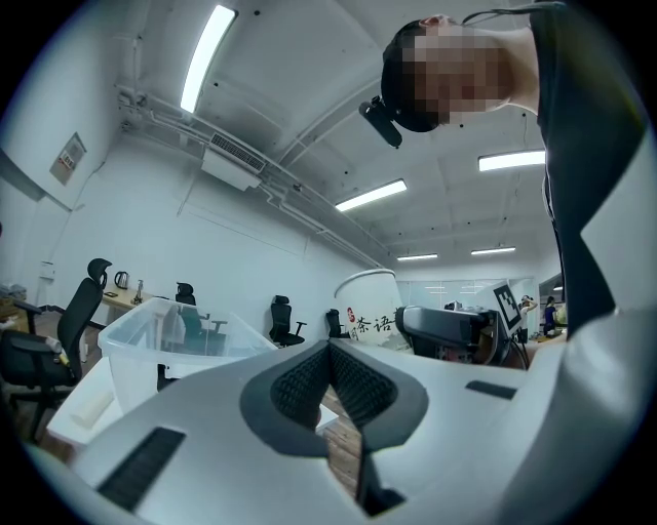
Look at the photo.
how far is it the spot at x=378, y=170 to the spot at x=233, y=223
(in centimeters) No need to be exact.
My estimate is 282 cm.
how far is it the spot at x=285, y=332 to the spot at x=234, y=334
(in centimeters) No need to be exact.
My estimate is 221 cm.
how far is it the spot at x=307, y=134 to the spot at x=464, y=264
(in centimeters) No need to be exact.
My estimate is 560 cm.
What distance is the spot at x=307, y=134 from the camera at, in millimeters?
About 1924 mm.
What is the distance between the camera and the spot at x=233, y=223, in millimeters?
Approximately 2484 mm.
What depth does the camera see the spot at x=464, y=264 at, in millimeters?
About 4122 mm.
